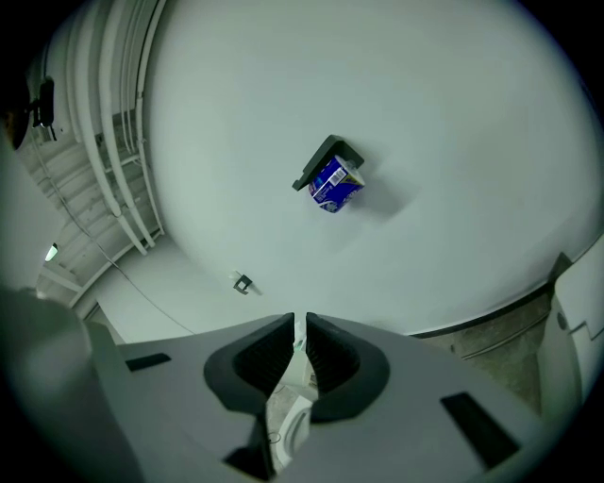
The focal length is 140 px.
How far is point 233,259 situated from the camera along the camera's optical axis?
1.062 m

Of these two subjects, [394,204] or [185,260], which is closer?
[394,204]

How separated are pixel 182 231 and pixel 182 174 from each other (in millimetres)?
858

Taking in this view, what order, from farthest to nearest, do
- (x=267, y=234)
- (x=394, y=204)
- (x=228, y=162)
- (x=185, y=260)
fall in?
1. (x=185, y=260)
2. (x=267, y=234)
3. (x=228, y=162)
4. (x=394, y=204)

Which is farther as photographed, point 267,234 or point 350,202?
point 267,234

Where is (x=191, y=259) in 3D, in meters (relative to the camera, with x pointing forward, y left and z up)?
(1.855, 1.694, -0.271)

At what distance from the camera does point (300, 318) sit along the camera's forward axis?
116.6 centimetres

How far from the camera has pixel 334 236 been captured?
0.529 metres

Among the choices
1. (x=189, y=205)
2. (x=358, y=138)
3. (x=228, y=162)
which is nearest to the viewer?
(x=358, y=138)

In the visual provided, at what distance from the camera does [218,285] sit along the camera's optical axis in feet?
6.170

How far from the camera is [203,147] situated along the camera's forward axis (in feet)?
1.755

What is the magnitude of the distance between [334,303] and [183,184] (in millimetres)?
1283

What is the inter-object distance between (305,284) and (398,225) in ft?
1.910

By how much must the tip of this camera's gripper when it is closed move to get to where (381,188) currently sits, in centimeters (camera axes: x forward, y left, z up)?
(25.0, -23.2, 20.5)

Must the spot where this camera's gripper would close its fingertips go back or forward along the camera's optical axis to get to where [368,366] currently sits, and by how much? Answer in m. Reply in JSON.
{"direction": "back", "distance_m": 0.062}

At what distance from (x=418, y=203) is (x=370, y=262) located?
278 millimetres

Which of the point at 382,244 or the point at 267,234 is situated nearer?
the point at 382,244

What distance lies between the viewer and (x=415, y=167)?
28.3cm

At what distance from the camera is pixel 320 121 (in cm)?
31.8

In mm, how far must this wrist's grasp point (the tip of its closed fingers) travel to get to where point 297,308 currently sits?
1055

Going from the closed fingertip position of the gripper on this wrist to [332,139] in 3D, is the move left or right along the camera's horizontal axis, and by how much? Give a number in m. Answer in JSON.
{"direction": "right", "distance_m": 0.074}

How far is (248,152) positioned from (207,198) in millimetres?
479

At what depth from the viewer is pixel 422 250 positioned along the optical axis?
39.4 cm

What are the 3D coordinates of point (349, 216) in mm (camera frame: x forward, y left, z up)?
(454, -158, 85)

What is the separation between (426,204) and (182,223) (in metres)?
1.764

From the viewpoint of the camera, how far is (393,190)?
1.130 ft

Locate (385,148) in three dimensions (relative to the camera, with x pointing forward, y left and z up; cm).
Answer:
(29.4, -21.3, 23.9)
